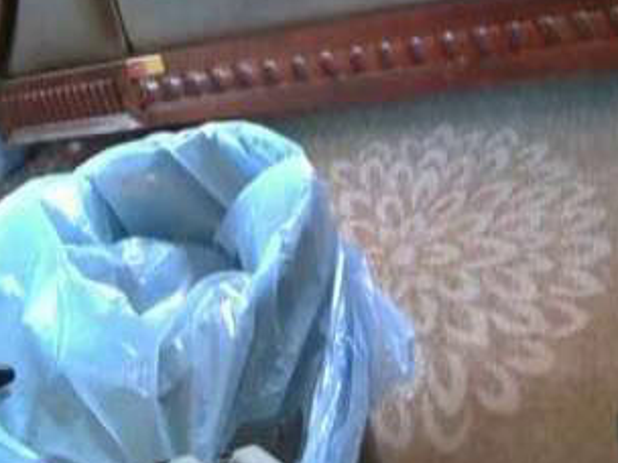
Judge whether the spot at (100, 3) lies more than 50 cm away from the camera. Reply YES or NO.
YES
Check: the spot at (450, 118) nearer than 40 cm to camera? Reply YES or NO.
NO
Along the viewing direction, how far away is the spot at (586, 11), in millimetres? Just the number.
699
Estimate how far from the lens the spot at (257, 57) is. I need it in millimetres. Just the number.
884
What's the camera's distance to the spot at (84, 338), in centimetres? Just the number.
30.5
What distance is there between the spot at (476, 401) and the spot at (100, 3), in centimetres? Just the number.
65.7
